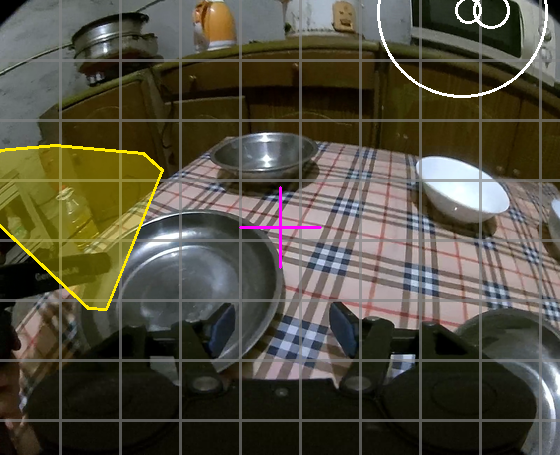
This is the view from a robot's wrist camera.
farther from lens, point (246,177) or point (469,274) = point (246,177)
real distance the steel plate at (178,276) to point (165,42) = 1.586 m
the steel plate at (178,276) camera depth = 0.262 m
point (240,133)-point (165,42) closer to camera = point (240,133)
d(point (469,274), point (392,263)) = 0.097 m
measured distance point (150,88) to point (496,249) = 1.098 m
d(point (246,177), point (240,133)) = 0.476 m
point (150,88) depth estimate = 0.760 m
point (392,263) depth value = 0.261 m
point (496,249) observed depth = 0.261 m
